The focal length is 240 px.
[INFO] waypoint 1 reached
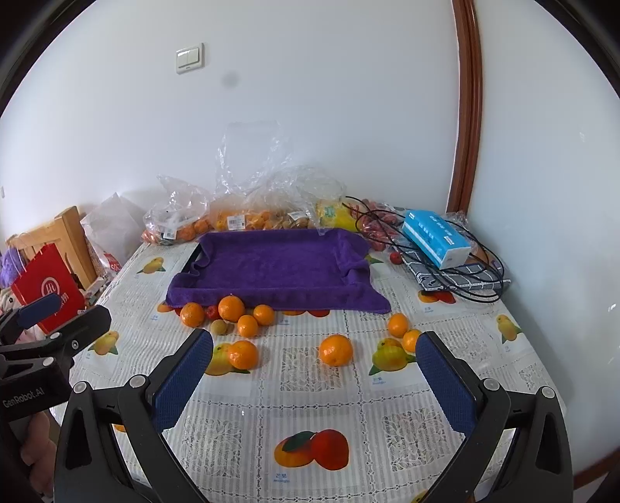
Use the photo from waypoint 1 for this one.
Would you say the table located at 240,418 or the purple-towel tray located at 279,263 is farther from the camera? The more distant is the purple-towel tray.
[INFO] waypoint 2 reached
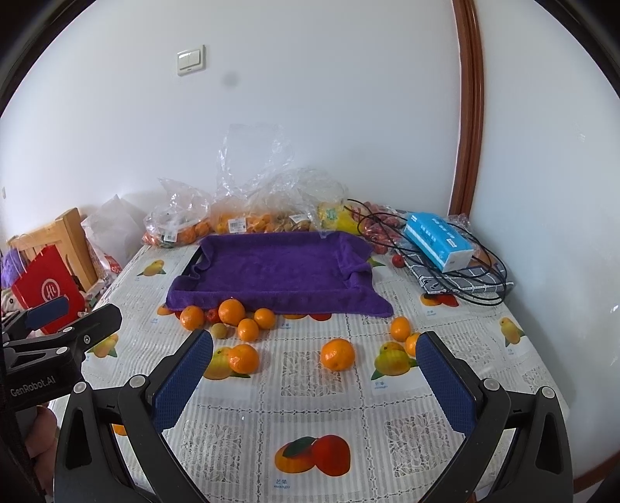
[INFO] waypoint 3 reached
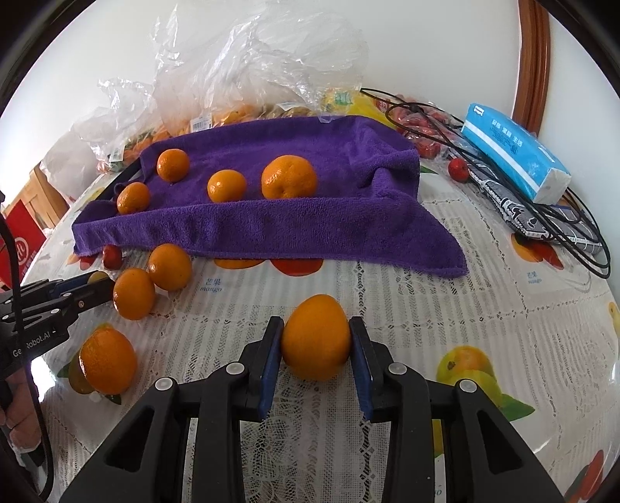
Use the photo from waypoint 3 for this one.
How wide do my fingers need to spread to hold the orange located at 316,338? Looks like 3.0 centimeters.
